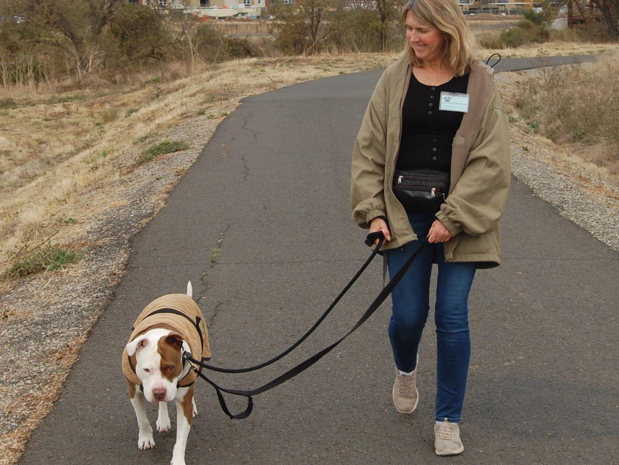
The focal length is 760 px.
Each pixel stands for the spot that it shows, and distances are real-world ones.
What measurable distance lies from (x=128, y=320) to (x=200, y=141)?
7.98m

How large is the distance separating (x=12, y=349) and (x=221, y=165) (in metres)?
6.20

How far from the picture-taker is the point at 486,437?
12.9 feet

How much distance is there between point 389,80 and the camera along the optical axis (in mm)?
3770

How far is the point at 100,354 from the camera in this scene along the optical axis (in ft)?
16.8

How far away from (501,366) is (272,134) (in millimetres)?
9351

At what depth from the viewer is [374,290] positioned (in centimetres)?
625

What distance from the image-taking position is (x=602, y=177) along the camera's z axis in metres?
11.5

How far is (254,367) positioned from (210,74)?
24.0 meters

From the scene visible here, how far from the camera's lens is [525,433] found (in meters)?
3.95

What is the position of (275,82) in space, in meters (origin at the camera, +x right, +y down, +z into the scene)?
(-1.01, -4.47, 22.60)

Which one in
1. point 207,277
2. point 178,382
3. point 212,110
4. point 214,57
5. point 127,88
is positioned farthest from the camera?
point 214,57

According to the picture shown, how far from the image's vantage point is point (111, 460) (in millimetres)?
3872

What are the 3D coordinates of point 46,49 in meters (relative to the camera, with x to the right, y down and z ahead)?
(-12.65, -8.81, 36.78)

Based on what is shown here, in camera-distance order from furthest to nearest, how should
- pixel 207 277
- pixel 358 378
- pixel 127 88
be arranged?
pixel 127 88 > pixel 207 277 > pixel 358 378

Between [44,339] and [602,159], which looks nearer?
[44,339]

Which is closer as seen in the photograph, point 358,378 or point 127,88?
point 358,378

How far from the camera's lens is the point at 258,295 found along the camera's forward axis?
618cm

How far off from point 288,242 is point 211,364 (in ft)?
9.34

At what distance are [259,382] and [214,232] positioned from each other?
3.47 meters

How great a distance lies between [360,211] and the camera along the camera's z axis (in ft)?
12.3

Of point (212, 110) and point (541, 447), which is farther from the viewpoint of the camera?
point (212, 110)

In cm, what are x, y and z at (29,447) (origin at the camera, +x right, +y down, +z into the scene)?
(-147, 113, 401)
